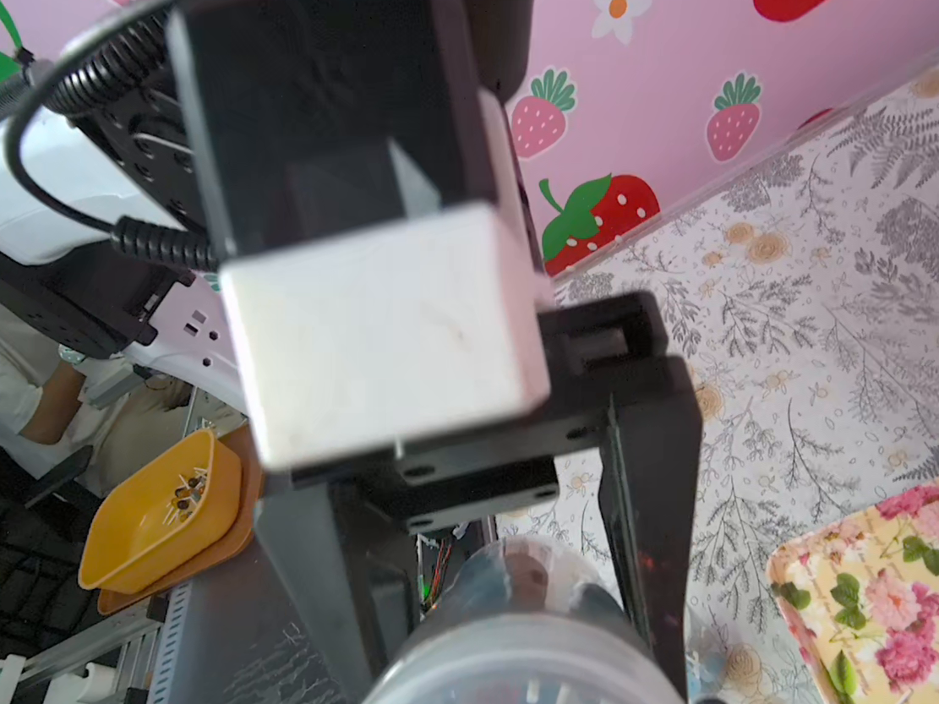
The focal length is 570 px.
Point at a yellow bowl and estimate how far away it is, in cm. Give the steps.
Location: (159, 544)
Endpoints: (78, 574), (239, 462)
Apparent span = √((239 − 78)² + (574 − 462)²) = 196 px
True span ≈ 26.4 cm
Distance from the camera = focal length × true span ÷ apparent span = 570 × 26.4 ÷ 196 = 76.8 cm
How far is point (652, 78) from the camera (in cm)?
63.9
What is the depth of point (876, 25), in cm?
63.8
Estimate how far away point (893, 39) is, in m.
0.652
